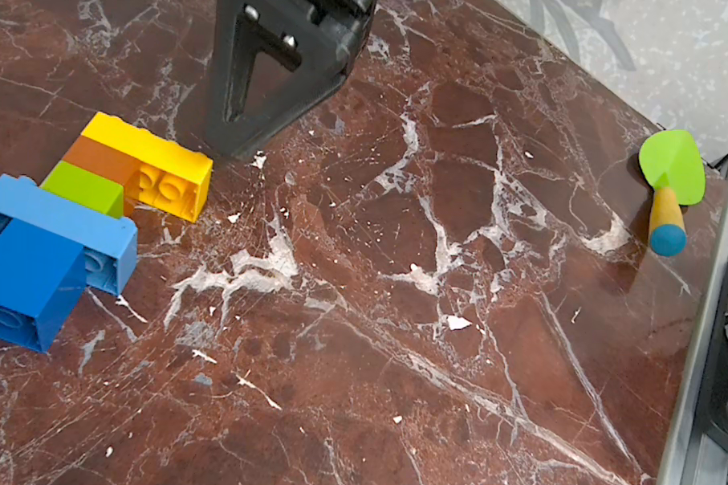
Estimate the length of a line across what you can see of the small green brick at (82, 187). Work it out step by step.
Actual size ≈ 3.6 cm
Edges: (50, 174), (122, 203)
Size in pixels = √((122 - 50)² + (203 - 174)²) = 78 px
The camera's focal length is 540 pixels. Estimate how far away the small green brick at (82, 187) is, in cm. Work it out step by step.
Depth = focal length × actual size / size in pixels = 540 × 3.6 / 78 = 24.9 cm
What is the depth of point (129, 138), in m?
0.29
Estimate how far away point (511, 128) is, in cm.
48.4
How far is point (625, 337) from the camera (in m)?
0.39
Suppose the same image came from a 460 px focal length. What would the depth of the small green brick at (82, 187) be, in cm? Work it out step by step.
Depth = focal length × actual size / size in pixels = 460 × 3.6 / 78 = 21.2 cm
